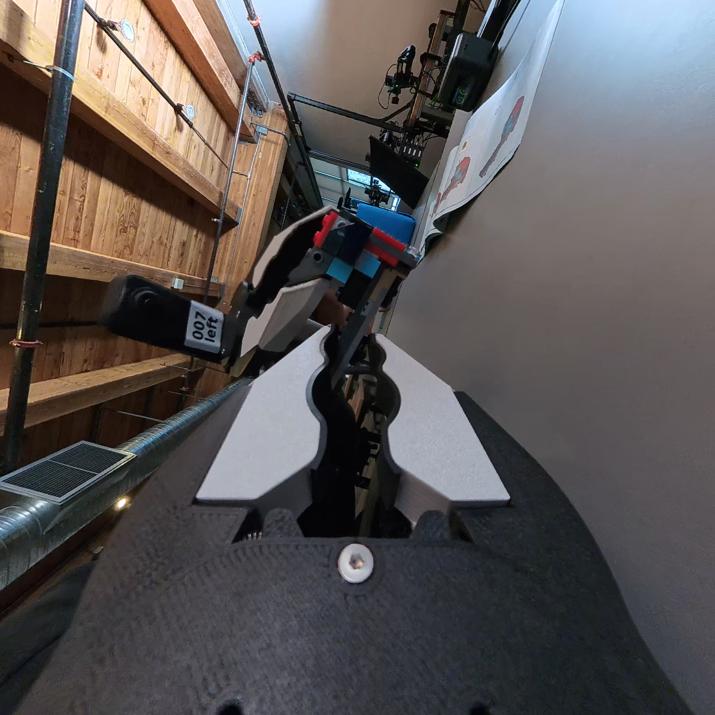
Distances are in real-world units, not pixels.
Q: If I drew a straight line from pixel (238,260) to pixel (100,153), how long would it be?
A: 2.29 metres or so.
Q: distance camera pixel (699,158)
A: 0.09 metres, roughly.
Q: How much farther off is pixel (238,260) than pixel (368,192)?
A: Roughly 1.52 metres.
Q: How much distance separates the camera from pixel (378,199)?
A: Depth: 3.43 metres.
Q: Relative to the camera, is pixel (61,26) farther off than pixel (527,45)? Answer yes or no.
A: yes
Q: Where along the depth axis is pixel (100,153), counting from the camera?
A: Its depth is about 2.62 metres.
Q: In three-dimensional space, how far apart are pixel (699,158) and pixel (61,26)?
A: Estimated: 2.98 metres.
